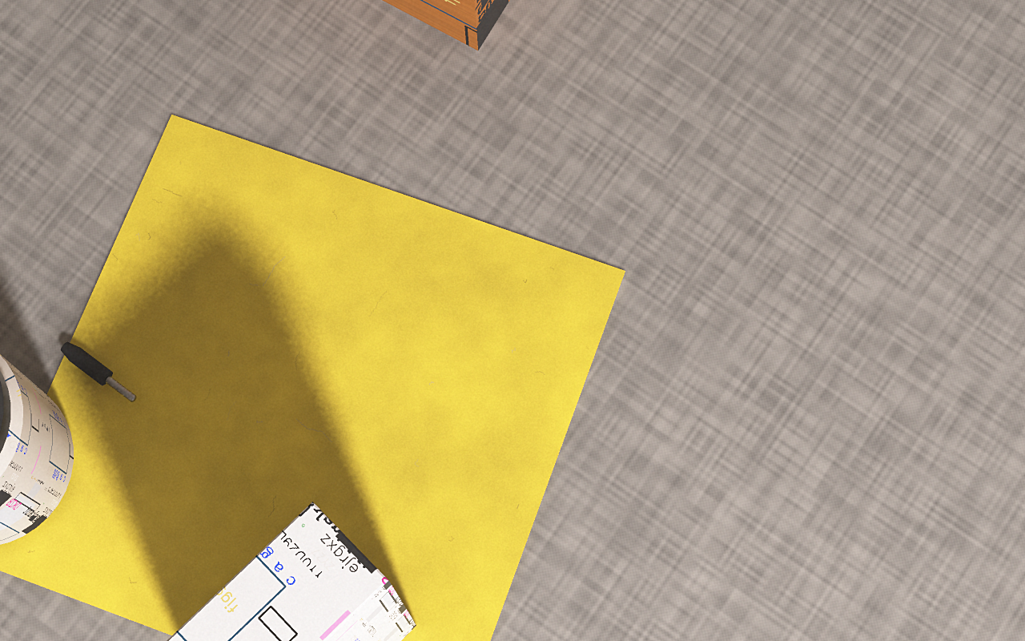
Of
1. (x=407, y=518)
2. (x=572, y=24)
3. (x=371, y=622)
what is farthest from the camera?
(x=572, y=24)

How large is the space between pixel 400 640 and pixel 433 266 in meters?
0.188

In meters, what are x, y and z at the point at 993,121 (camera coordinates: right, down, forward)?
(0.249, -0.103, 0.927)

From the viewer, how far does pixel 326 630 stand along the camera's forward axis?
27.16 inches

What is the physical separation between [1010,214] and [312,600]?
430 mm

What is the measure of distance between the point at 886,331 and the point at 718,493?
0.119m

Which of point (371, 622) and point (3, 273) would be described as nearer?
point (371, 622)

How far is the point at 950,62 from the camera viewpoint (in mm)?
936

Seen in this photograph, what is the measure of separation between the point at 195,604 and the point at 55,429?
0.354 ft

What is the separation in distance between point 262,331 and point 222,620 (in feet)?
0.775

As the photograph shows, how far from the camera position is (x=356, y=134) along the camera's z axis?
929 mm

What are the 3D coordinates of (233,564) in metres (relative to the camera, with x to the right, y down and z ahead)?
(-0.136, 0.118, 0.868)

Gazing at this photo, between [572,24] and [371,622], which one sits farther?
[572,24]

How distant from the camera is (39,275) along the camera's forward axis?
35.86 inches

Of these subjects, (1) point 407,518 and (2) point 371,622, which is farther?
(1) point 407,518

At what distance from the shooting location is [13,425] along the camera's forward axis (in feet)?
2.581

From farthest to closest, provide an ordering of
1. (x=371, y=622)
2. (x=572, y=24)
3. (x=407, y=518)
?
1. (x=572, y=24)
2. (x=407, y=518)
3. (x=371, y=622)

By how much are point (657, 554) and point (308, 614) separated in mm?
232

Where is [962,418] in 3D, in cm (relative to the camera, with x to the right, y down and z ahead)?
(22.3, 4.9, 88.5)

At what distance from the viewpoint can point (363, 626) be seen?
0.735 meters

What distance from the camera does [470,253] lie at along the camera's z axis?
0.909 metres

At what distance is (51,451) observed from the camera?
838 mm

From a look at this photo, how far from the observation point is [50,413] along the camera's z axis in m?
0.848
